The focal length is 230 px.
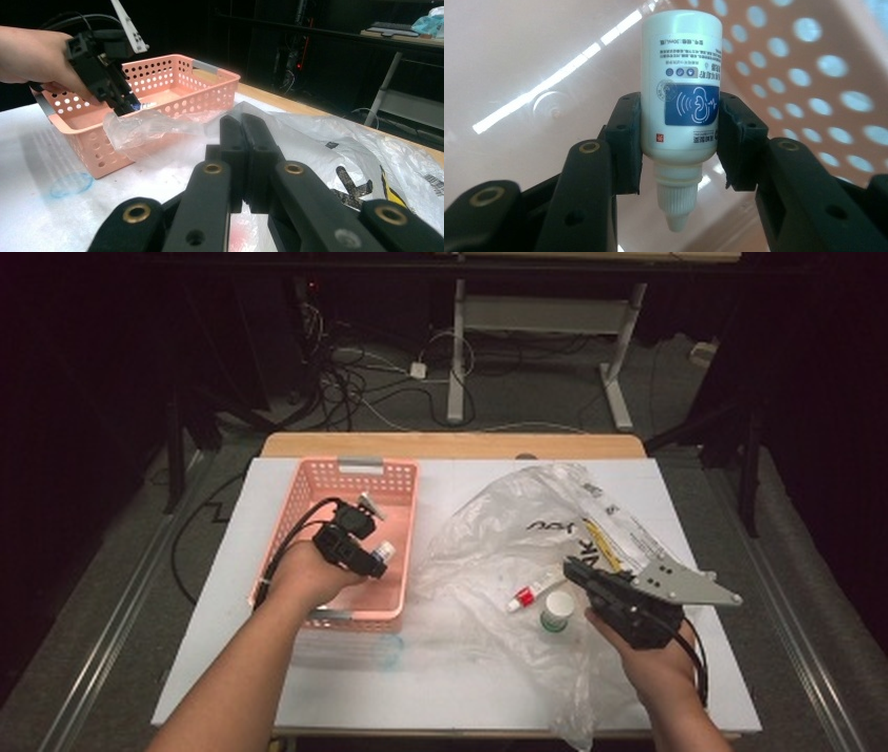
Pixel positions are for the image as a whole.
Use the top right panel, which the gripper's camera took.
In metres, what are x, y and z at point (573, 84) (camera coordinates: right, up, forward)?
(-0.054, 0.024, 0.134)

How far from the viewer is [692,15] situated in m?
0.087

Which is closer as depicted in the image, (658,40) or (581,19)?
(658,40)

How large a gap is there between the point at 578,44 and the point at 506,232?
110 mm

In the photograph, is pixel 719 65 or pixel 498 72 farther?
pixel 498 72

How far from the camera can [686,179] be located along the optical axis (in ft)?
0.325

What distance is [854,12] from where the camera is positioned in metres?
0.064

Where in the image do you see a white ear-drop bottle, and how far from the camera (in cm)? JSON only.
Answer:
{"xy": [681, 89], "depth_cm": 9.0}

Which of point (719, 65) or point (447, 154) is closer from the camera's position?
point (719, 65)

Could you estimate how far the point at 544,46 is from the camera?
0.132 metres

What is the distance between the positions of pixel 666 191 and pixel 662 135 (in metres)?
0.026

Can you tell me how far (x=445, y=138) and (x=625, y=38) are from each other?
0.380 feet

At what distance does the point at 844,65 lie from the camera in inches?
2.92

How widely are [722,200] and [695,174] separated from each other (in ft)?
0.180

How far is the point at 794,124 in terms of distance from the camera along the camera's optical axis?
4.59 inches

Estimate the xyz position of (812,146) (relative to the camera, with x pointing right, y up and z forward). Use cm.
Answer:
(7.4, -1.1, 11.6)

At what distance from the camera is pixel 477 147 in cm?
12.9

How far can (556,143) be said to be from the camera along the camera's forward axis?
133mm
